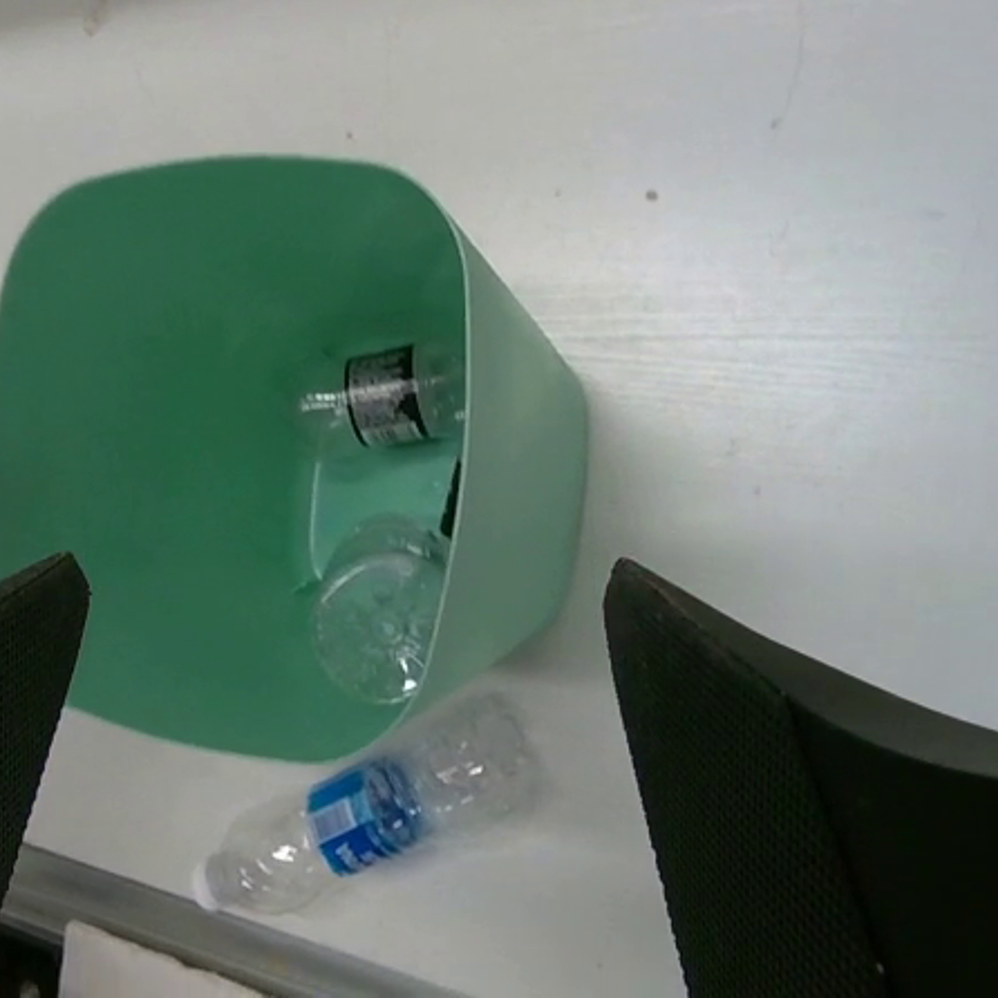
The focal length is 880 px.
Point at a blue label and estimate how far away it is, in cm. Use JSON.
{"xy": [365, 824], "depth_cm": 48.7}
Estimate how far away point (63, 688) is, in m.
0.142
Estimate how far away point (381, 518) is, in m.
0.545
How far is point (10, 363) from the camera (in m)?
0.357
